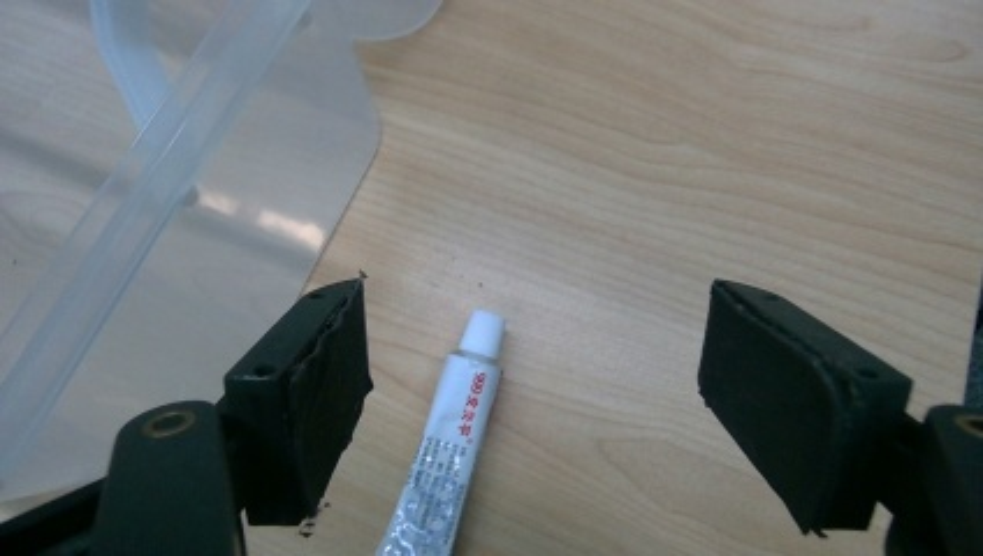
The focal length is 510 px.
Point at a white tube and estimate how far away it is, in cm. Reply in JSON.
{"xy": [420, 531], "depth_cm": 16.2}
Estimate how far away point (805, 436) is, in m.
0.071
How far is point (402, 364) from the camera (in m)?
0.193
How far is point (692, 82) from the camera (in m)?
0.224
